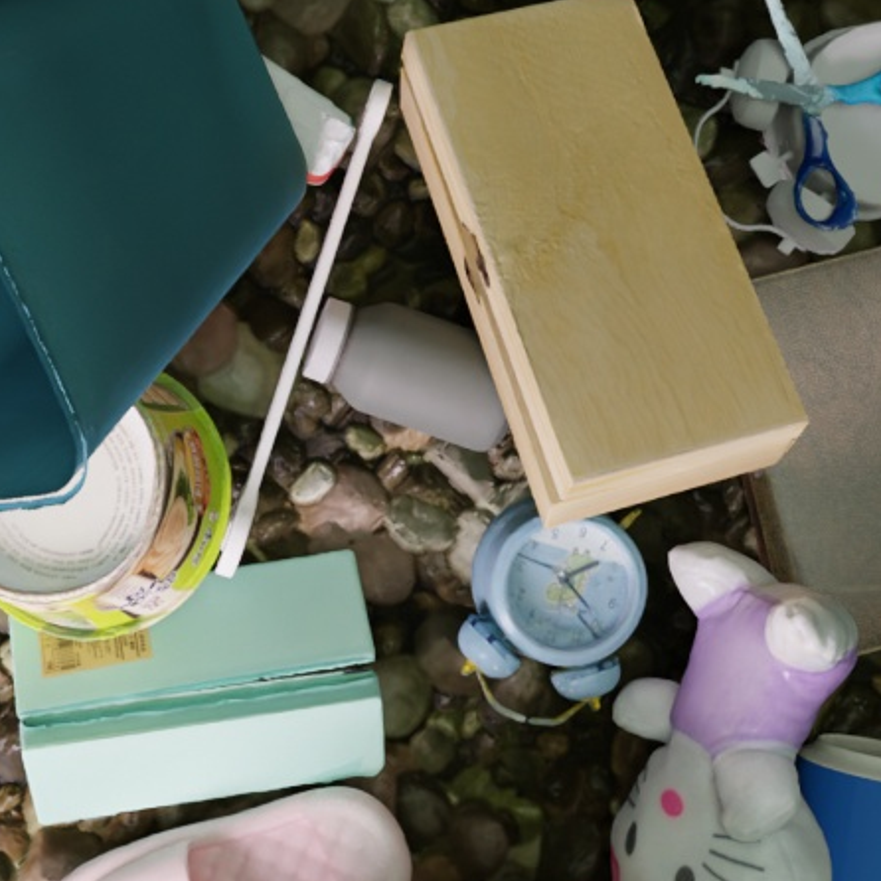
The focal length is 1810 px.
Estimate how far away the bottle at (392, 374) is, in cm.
94.4
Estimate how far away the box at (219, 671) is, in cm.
95.0
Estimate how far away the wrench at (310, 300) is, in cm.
95.1
